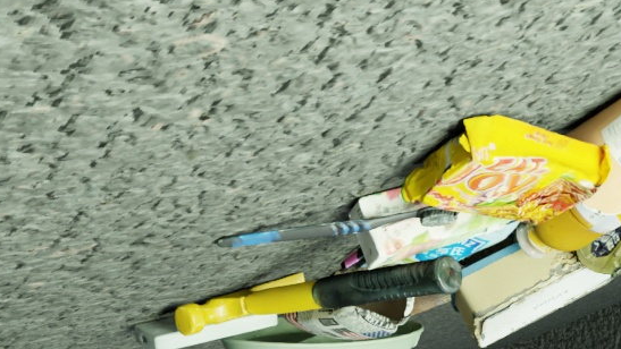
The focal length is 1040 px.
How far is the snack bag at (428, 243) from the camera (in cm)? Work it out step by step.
Opposite edges: (358, 243), (518, 224)
True size across the line of sight ≈ 16.0 cm
Size in the image = √((518 − 358)² + (243 − 224)²) = 161 px
Depth = focal length × true size ÷ size in the image = 1040 × 16.0 ÷ 161 = 103.4 cm
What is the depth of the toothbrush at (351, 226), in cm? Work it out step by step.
Opposite edges: (215, 242), (456, 214)
True size across the line of sight ≈ 18.7 cm
Size in the image = √((456 − 215)² + (242 − 214)²) = 243 px
Depth = focal length × true size ÷ size in the image = 1040 × 18.7 ÷ 243 = 80.0 cm
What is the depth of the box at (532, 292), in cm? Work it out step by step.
Opposite edges: (477, 343), (610, 275)
True size across the line of sight ≈ 15.3 cm
Size in the image = √((610 − 477)² + (343 − 275)²) = 149 px
Depth = focal length × true size ÷ size in the image = 1040 × 15.3 ÷ 149 = 106.8 cm
